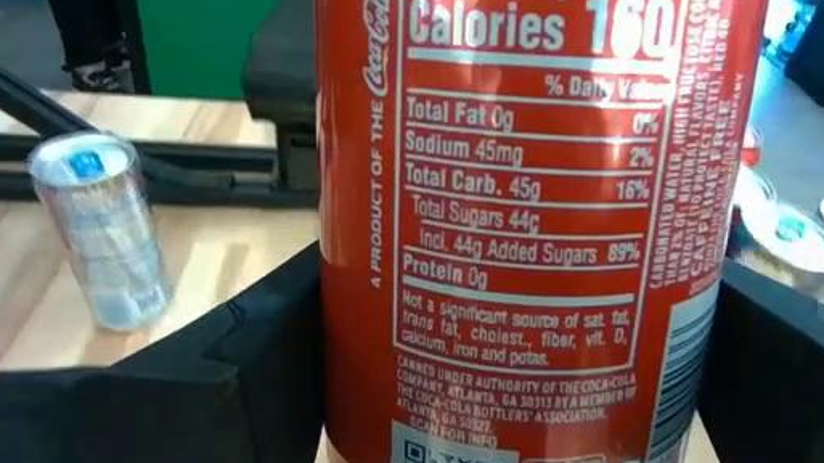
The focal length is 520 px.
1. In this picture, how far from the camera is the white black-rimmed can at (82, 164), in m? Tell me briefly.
The z-distance from the camera to the white black-rimmed can at (82, 164) is 0.303 m.
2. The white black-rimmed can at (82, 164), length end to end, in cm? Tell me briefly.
Physically, the white black-rimmed can at (82, 164) is about 13.9 cm in length.
